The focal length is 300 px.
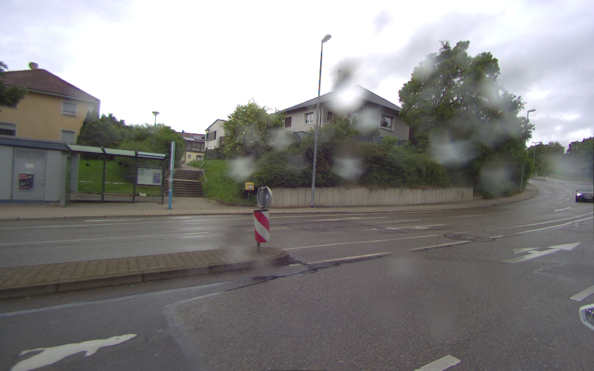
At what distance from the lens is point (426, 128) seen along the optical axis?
29349 mm

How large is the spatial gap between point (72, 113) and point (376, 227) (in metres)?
35.2

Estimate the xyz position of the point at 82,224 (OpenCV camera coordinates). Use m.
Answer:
(-7.03, 1.15, 9.87)

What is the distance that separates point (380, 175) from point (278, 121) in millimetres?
8547

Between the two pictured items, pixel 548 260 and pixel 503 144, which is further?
pixel 503 144

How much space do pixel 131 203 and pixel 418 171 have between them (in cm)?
2061

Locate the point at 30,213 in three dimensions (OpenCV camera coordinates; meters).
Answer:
(-10.76, 0.98, 12.18)

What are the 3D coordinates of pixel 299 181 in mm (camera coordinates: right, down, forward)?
(44, -376, 19596)

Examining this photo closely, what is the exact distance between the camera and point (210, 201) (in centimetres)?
1848

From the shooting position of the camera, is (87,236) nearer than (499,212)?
Yes

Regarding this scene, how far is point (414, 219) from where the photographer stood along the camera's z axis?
1350 cm

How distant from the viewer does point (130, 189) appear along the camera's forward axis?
1735cm

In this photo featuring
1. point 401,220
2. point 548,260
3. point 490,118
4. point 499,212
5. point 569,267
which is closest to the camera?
point 569,267

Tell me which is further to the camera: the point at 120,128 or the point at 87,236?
the point at 120,128

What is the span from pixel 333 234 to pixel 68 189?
14.8m

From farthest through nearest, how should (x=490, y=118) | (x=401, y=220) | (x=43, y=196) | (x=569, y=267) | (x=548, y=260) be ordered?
(x=490, y=118), (x=43, y=196), (x=401, y=220), (x=548, y=260), (x=569, y=267)

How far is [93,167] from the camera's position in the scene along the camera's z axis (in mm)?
23110

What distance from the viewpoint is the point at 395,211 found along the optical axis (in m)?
17.3

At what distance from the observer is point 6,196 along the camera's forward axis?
49.4 feet

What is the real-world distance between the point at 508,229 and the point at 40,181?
2135cm

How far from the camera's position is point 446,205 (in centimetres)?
2255

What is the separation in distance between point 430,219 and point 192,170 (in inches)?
792

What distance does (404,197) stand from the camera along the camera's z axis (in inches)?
929
